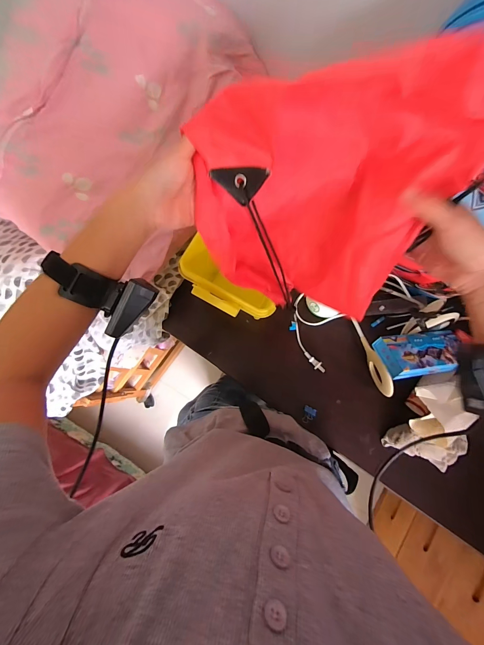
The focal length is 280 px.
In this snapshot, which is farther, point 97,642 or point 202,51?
point 202,51

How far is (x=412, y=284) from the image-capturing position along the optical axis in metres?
0.58

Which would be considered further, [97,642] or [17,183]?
[17,183]

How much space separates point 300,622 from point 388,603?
58 millimetres

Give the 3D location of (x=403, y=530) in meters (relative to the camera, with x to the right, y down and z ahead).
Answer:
(0.597, 0.771, 1.040)

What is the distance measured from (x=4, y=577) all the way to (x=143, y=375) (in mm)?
1065

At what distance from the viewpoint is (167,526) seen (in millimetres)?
192

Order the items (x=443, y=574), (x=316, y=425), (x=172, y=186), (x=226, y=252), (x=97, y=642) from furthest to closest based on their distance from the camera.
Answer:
(x=443, y=574)
(x=316, y=425)
(x=226, y=252)
(x=172, y=186)
(x=97, y=642)

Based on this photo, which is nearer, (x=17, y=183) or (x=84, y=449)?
(x=17, y=183)

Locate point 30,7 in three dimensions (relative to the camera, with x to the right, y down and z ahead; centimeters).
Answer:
(-31.6, -47.0, 41.9)

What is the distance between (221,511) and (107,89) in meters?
0.57

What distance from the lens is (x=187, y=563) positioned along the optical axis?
17.2cm

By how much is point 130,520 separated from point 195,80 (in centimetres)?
61.2

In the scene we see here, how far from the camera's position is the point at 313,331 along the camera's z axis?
65.0cm

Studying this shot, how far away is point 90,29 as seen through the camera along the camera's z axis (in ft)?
1.39

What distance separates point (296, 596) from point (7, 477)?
0.20m

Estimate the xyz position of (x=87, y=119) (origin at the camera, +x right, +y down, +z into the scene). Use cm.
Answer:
(-23.5, -31.0, 42.7)

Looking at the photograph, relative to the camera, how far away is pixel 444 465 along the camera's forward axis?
0.58 meters

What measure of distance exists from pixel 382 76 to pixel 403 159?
0.09 meters

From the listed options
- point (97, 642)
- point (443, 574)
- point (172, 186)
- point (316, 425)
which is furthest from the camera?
point (443, 574)

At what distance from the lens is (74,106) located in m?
0.43

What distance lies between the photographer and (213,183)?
29.7cm

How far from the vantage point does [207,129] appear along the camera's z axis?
26.9 centimetres
